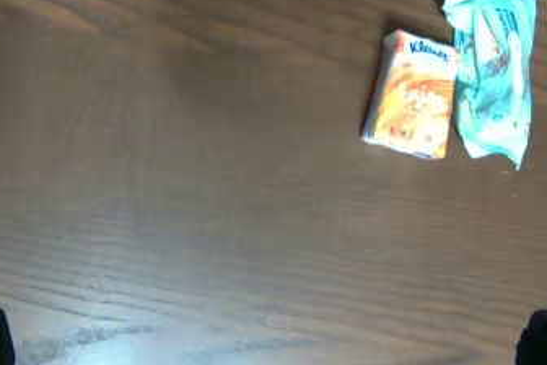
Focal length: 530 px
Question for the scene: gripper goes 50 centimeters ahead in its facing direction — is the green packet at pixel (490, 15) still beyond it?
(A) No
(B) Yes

(A) No

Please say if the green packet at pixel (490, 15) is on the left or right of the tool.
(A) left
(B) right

(B) right

